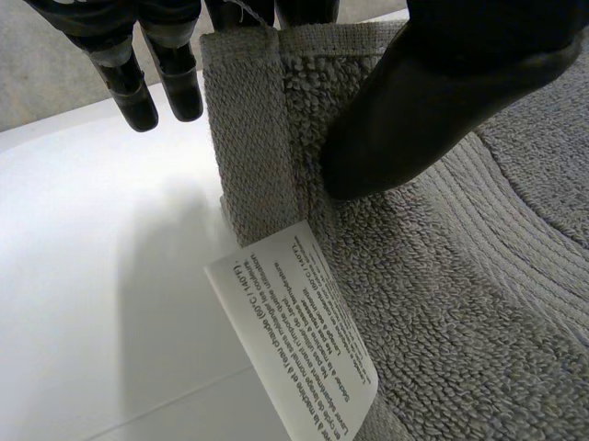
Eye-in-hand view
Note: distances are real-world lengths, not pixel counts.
### How long would a straight line from point (12,138) to point (17,107) be?
6.0 cm

### Estimate how far point (75,62) lies from point (35,130) in the physical scene.
11.0 cm

### Distance from camera to point (17,107): does it exceed 100 cm?
No

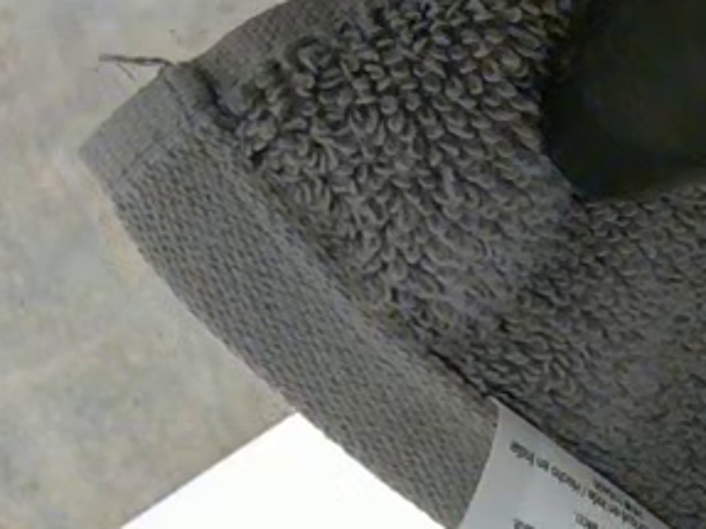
### How long would a straight line from point (72,205) to point (1,449) be?
16.7 cm

### Estimate how far point (225,517) lies from point (28,161) in the physical scene.
25.9 cm

### Distance from camera to point (173,397): does it exceed 170 cm?
No

